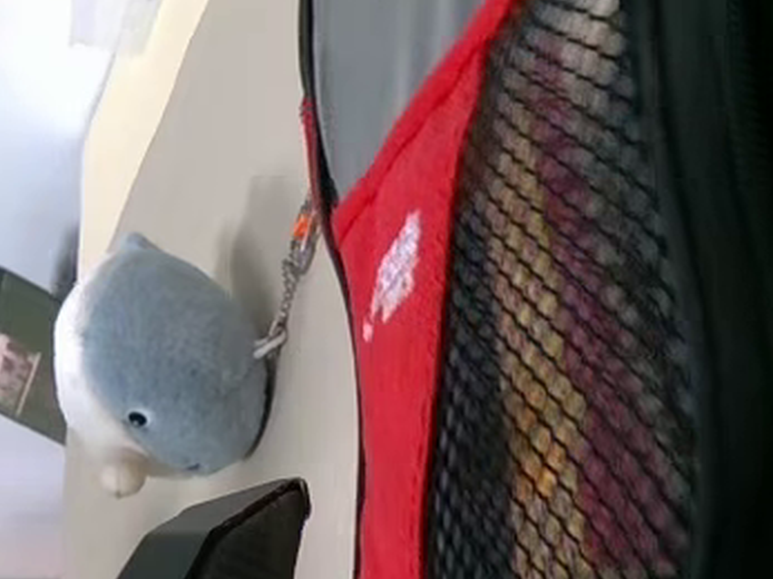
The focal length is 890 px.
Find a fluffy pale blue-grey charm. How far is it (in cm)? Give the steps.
Pixel: (163, 381)
Edges: (94, 270), (218, 468)
Size in the image = √((218 - 94)² + (468 - 270)²) = 234 px
Actual size ≈ 7.6 cm
Depth = focal length × actual size / size in the image = 890 × 7.6 / 234 = 28.9 cm
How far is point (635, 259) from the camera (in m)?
0.11
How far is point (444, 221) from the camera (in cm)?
16.1
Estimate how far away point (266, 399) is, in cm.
32.1
